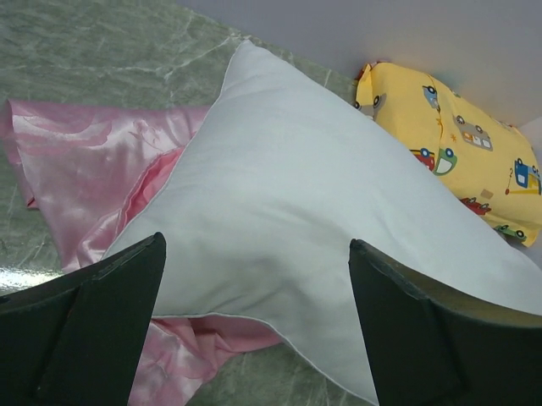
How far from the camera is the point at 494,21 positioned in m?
0.571

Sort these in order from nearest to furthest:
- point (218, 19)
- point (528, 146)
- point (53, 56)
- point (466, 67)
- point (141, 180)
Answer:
point (141, 180), point (53, 56), point (218, 19), point (466, 67), point (528, 146)

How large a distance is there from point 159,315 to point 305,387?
0.250 meters

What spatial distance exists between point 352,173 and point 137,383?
263mm

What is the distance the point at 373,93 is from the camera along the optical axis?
63.8 cm

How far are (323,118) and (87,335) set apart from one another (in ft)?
0.895

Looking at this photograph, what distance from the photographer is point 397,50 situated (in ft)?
2.062

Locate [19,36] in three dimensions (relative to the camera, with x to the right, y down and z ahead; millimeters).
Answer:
(-311, -210, 409)

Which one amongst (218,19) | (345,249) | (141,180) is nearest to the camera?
(345,249)

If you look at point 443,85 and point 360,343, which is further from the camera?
point 443,85

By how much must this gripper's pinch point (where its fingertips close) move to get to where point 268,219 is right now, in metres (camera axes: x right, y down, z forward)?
(0.005, -0.007, 0.097)

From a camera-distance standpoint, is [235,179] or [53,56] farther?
[53,56]

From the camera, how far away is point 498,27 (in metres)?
0.580

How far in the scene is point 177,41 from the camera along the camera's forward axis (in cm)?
51.8

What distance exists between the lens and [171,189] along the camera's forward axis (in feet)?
0.865

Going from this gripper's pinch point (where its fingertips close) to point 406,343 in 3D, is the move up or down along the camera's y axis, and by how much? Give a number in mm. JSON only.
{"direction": "down", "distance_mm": 19}

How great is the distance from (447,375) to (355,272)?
73 mm

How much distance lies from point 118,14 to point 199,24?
12.8 centimetres

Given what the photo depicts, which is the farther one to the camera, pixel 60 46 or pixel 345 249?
pixel 60 46

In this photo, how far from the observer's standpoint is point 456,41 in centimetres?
60.9

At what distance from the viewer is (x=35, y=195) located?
322mm

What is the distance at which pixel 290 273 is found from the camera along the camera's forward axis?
250 mm

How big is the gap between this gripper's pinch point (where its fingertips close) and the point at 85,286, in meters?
0.075

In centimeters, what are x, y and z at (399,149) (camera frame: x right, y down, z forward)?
(13.6, -5.9, 34.6)

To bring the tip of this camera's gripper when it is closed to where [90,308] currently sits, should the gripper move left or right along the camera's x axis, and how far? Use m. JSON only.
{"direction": "left", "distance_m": 0.042}

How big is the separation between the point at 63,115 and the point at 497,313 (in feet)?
1.256

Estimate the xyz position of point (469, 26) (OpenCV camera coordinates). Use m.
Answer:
(0.354, -0.316, 0.580)
